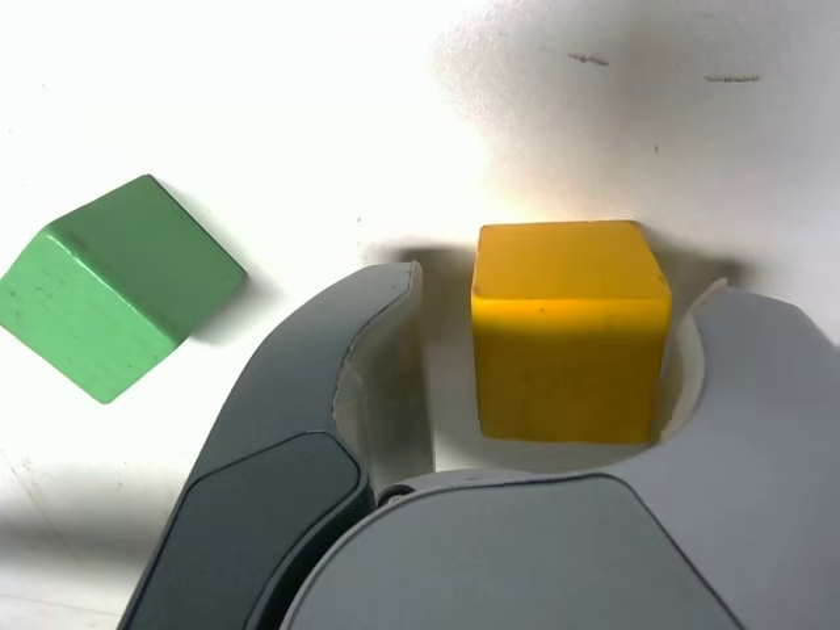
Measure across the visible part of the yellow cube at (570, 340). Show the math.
Actual span ≈ 5.4 cm
Opposite edges: (570, 222), (570, 441)
Span in pixels = 441 − 222 = 219 px
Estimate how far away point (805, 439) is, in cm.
6.4
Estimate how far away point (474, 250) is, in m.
0.14
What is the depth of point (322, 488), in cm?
6.7
